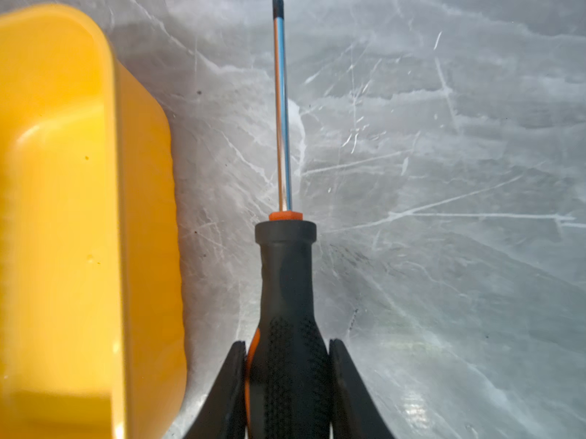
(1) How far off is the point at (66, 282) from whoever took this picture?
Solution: 18.1 cm
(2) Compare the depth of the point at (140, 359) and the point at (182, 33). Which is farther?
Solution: the point at (182, 33)
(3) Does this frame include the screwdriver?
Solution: yes
